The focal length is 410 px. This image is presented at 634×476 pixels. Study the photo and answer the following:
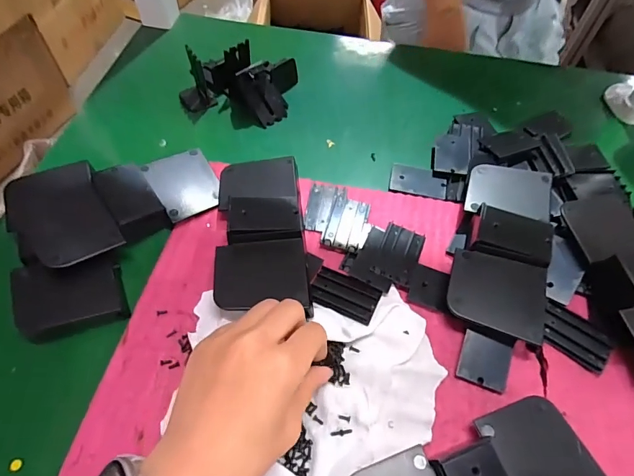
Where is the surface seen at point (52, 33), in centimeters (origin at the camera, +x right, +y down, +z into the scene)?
(-92.6, -71.7, 142.5)

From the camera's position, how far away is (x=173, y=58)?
52.5 centimetres

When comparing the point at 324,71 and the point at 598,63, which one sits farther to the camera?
the point at 598,63

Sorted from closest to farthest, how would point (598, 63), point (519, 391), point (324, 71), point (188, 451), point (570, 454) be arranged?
point (188, 451)
point (570, 454)
point (519, 391)
point (324, 71)
point (598, 63)

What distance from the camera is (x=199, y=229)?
364 millimetres

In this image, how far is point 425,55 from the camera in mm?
702

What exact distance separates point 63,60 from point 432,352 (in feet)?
5.662

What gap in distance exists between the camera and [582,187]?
15.45 inches

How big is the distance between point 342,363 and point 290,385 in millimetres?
83

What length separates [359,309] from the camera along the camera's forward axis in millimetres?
320

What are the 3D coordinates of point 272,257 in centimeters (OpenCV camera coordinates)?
(-3.5, 1.5, 32.4)

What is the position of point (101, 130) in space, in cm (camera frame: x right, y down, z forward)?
(-24.8, -12.3, 46.7)

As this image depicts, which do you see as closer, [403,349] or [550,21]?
[403,349]

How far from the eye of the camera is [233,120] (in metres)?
0.452

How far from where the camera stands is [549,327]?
1.064 feet

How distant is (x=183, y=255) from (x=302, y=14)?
983mm

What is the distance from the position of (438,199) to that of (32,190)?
1.165ft

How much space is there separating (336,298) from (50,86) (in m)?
1.474

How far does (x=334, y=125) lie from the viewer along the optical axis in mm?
456

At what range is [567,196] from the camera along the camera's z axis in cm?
39.8

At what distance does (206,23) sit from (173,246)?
0.362 meters

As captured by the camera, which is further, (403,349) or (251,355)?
(403,349)

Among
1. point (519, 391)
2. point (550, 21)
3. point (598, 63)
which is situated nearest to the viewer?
point (519, 391)
